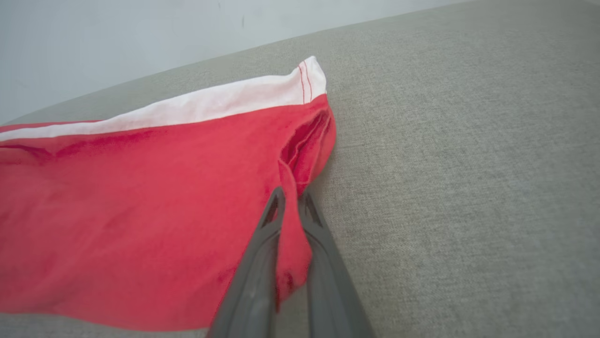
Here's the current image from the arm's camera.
what is distance of the red cloth seen at x=141, y=197 to the camera
In mm, please. Return JSON.
Answer:
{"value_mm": 148}
what is distance of the surface at x=444, y=218 to the camera
In mm, please. Return JSON.
Answer:
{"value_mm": 112}
what is distance of the surface at x=141, y=211 to the camera
In mm, please. Return JSON.
Answer:
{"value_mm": 141}
what is distance of the surface at x=236, y=203 to the camera
In mm, please. Return JSON.
Answer:
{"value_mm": 131}
